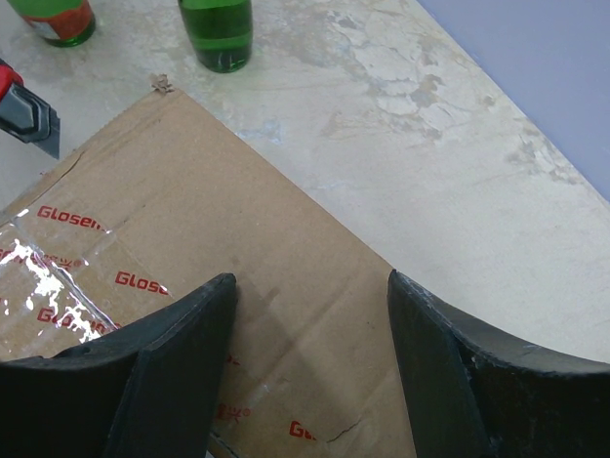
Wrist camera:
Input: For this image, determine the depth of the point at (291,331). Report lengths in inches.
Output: Estimated at 5.6in.
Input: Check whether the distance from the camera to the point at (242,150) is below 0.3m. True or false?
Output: true
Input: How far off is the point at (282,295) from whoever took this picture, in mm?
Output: The point at (282,295) sits about 146mm away.
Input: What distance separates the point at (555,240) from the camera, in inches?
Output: Roughly 14.4in from the viewpoint.
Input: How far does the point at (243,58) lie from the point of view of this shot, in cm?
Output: I'd say 40.5cm.
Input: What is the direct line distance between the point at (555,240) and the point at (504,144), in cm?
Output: Estimated: 11.2cm.
